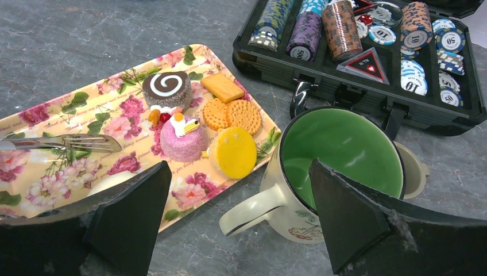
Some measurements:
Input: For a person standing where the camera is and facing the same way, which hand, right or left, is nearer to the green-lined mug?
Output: right
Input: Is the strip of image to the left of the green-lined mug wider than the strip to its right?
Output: yes
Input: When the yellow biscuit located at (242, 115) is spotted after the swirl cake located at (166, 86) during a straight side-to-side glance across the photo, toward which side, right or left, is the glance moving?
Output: right
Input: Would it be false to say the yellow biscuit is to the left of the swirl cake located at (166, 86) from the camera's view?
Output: yes
